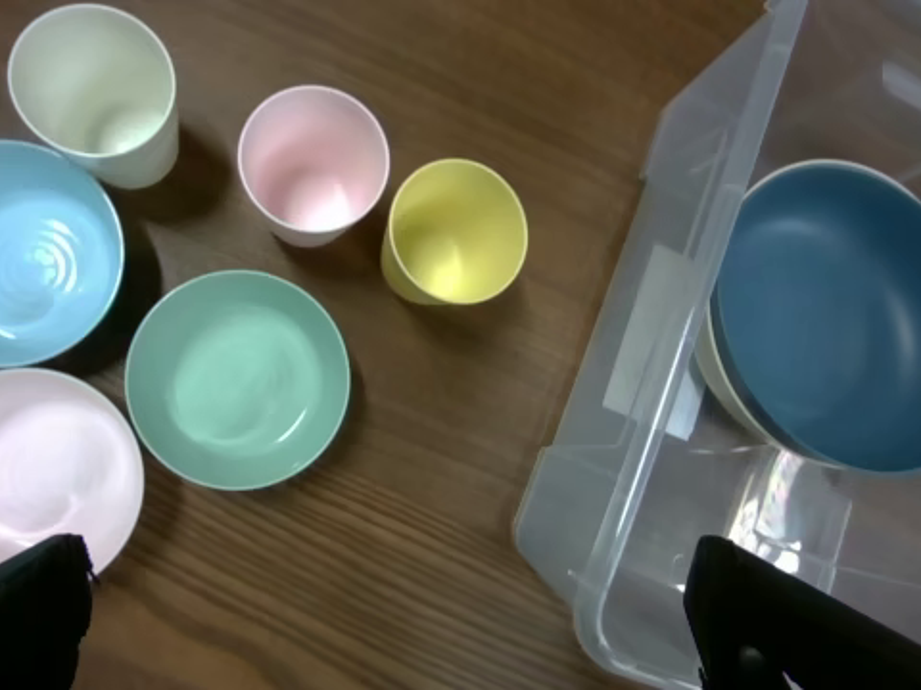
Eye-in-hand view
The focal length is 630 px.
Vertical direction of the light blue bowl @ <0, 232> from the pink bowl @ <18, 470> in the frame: up
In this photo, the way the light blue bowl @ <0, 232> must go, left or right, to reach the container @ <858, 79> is right.
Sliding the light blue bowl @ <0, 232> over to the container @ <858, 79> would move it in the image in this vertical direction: up.
